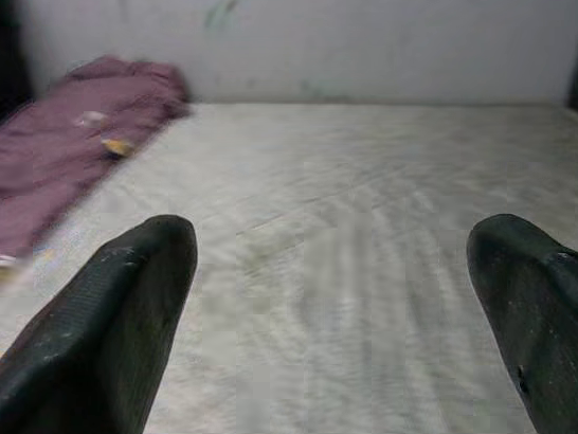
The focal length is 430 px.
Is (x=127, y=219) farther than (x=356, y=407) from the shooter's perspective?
Yes

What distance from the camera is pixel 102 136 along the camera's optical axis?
3.577ft

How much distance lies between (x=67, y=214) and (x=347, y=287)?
0.563 meters

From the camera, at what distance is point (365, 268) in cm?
66.5

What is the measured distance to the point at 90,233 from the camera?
781 mm

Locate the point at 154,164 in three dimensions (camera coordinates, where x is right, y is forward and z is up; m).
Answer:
(-0.313, 1.018, 0.122)

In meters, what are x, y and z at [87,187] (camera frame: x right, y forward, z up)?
(-0.421, 0.921, 0.061)

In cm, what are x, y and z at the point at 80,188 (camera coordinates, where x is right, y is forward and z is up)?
(-42.8, 90.8, 5.8)

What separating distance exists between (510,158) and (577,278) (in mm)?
1045

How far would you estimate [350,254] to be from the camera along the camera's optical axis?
0.696 metres

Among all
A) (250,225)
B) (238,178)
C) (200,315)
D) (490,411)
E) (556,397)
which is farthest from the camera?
(238,178)

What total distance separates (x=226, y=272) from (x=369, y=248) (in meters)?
0.235

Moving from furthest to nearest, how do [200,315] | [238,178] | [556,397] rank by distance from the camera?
[238,178]
[200,315]
[556,397]

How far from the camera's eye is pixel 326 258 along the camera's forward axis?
69.0cm

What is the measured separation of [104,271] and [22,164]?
104.8 centimetres

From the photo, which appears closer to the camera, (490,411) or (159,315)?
(159,315)

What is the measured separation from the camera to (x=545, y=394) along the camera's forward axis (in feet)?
0.237

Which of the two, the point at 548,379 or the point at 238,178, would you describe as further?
the point at 238,178

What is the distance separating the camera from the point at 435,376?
19.38 inches

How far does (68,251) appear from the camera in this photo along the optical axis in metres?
0.739

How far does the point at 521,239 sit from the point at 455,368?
1.565 feet

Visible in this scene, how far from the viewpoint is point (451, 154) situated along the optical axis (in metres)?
1.016
